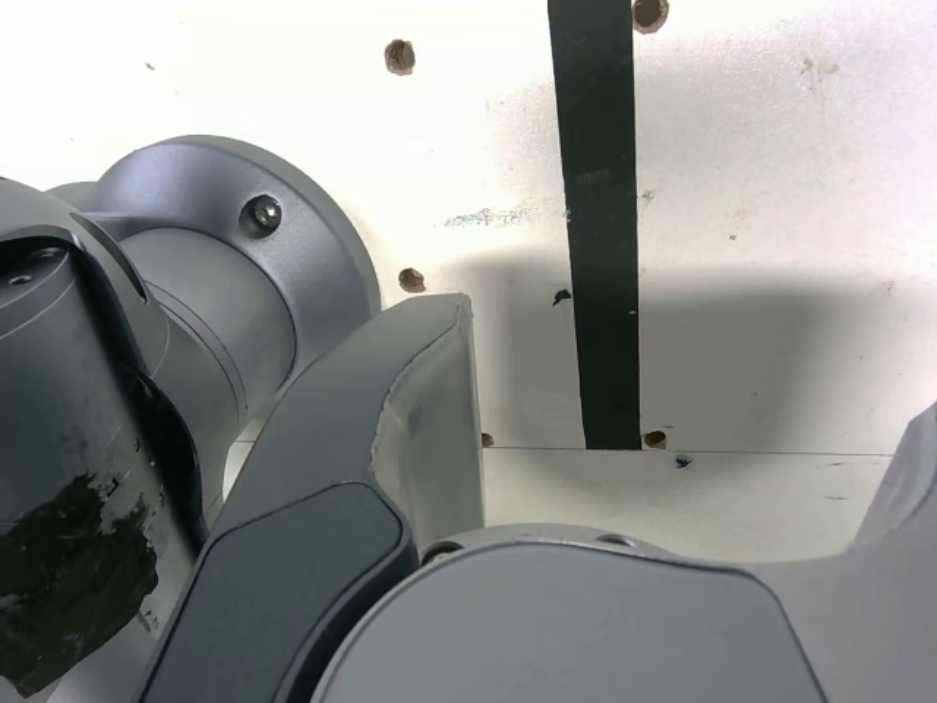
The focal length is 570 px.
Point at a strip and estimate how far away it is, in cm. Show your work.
Location: (600, 220)
Edges: (568, 226), (638, 222)
Size in pixels = sqrt((638 - 568)**2 + (226 - 222)**2) = 70 px
Actual size ~ 2.0 cm
Depth = focal length * actual size / size in pixels = 570 * 2.0 / 70 = 16.3 cm
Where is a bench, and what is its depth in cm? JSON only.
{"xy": [760, 177], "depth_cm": 15.2}
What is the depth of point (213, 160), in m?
0.168
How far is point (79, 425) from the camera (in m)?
0.105
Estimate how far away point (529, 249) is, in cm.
17.6
